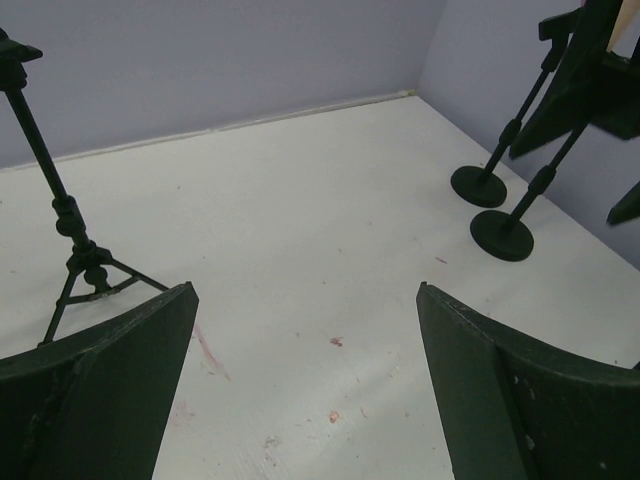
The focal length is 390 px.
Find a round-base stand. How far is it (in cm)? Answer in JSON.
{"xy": [512, 245], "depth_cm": 65.4}
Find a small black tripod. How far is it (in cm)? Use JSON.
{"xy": [90, 259], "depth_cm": 40.7}
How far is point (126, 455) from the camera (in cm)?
9.7
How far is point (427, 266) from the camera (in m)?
0.608
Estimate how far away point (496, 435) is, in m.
0.084
